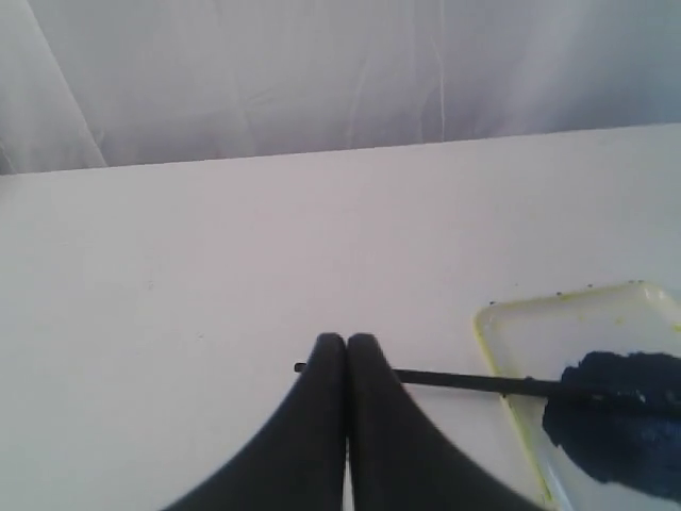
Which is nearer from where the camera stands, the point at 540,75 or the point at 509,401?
the point at 509,401

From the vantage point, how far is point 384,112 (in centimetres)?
83.8

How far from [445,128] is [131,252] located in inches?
20.17

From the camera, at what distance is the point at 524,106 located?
828mm

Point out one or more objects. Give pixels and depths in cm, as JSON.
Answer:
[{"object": "tray", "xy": [565, 299], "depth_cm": 51.3}, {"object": "brush", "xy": [459, 377], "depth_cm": 43.1}, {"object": "paint puddle", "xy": [623, 445], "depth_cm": 39.2}]

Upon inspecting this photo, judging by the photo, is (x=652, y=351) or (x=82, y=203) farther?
(x=82, y=203)

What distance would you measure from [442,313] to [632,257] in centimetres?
22.1

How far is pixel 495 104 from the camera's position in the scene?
827 millimetres

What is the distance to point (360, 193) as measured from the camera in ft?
2.39

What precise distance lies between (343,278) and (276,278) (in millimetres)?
76

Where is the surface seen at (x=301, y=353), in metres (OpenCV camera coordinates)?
(-0.036, 0.115, 0.492)

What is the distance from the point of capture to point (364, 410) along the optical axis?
0.282ft

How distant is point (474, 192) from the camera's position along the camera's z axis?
70.0 cm

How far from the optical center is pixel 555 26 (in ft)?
2.46

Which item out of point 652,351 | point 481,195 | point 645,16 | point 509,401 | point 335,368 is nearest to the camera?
point 335,368

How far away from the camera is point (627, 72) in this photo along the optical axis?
0.79m

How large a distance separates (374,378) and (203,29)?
2.511 ft

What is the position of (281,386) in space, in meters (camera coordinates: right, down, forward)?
(-0.052, 0.138, 0.464)
